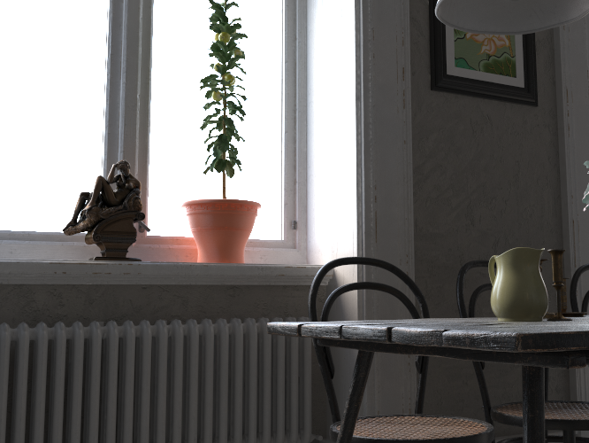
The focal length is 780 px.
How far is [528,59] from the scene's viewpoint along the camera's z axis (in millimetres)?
3033

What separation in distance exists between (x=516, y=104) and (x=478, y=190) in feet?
1.34

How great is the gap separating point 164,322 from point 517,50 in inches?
67.6

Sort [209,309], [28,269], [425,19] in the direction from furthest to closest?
[425,19] → [209,309] → [28,269]

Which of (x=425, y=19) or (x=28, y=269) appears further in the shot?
(x=425, y=19)

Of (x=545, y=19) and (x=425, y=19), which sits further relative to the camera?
(x=425, y=19)

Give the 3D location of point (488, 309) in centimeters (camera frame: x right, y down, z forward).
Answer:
(71, 32, 284)

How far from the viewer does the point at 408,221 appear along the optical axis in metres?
2.68

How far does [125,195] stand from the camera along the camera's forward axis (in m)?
2.53

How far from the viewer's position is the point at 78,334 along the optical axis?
231cm

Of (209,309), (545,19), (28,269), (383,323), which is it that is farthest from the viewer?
(209,309)

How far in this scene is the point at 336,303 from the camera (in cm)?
272

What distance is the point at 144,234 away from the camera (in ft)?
8.88

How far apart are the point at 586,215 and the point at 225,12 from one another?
5.32 ft

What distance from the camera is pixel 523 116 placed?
3.01 meters

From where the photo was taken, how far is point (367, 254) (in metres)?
2.61

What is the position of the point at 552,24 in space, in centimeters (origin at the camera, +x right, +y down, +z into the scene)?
(65, -50, 191)

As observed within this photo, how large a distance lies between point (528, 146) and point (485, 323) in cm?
157

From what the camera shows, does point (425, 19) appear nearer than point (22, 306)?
No

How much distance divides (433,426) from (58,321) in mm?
1135

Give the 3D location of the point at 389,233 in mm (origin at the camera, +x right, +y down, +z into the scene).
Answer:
(323, 40, 2646)

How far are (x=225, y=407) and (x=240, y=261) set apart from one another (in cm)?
47

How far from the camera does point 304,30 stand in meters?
3.03
